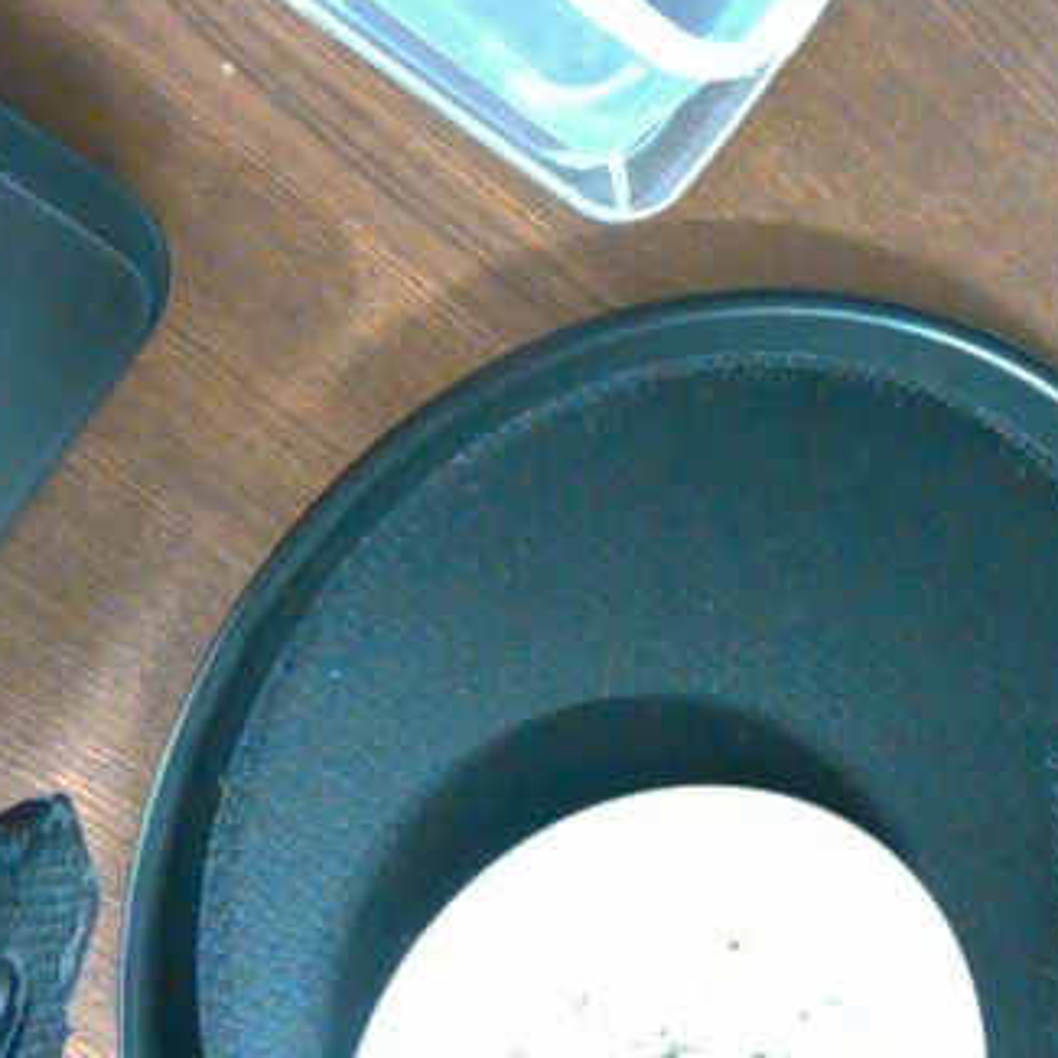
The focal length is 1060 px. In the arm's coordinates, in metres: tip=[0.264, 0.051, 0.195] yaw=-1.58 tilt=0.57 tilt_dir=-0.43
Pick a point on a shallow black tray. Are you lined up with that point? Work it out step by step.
Shallow black tray: at (763, 548)
Where the gripper would land: (418, 637)
Offset right in the picture ≈ 0.102 m
Offset up in the picture ≈ 0.025 m
Picture right, in the arm's axes = (cos(yaw), sin(yaw)) = (cos(-1.58), sin(-1.58)) = (-0.009, -1.000)
Picture up, in the arm's axes = (-sin(yaw), cos(yaw)) = (1.000, -0.009)
Move = offset right × picture right + offset up × picture up = 0.102 × (-0.009, -1.000) + 0.025 × (1.000, -0.009) = (0.024, -0.102) m
Target = tip + move = (0.264, 0.051) + (0.024, -0.102) = (0.288, -0.051) m
Length of the move = √(0.024² + (-0.102)²) = 0.105 m
Lined up (within 0.02 m)? 0.105 ≥ 0.02, so no
